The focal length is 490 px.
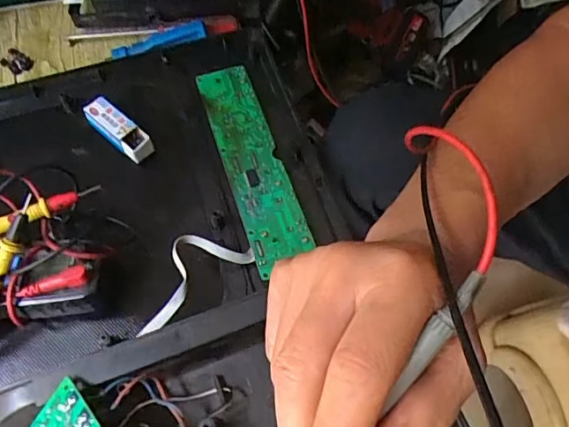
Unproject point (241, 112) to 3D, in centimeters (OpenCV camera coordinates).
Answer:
(-3.8, -9.0, 43.8)

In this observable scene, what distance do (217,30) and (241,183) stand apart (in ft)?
0.549

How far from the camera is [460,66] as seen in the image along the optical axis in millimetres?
961

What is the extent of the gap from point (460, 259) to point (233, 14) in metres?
0.338

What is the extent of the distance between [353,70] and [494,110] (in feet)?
2.029

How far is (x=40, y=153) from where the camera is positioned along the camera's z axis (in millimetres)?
426

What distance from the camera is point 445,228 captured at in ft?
0.929

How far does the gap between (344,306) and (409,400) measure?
0.140 feet

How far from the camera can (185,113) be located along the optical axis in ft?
1.455

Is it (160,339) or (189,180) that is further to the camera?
(189,180)

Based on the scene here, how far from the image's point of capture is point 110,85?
45.8cm

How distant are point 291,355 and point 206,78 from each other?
0.326 m

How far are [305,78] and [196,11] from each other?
426 millimetres

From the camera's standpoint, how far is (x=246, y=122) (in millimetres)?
433

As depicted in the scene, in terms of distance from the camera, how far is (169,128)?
436mm

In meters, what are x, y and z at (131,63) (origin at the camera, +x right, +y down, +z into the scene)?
(-0.143, -0.140, 0.460)

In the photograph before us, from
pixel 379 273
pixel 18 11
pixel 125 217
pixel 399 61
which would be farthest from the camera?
pixel 399 61

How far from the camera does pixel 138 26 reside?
49.3 centimetres

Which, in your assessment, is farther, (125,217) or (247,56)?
(247,56)

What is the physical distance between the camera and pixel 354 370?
0.174 m

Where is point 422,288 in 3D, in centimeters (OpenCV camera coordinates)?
(5.3, 2.9, 18.9)

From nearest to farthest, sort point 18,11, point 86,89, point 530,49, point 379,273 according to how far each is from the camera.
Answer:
point 379,273 → point 530,49 → point 86,89 → point 18,11

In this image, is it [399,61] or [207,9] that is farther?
[399,61]
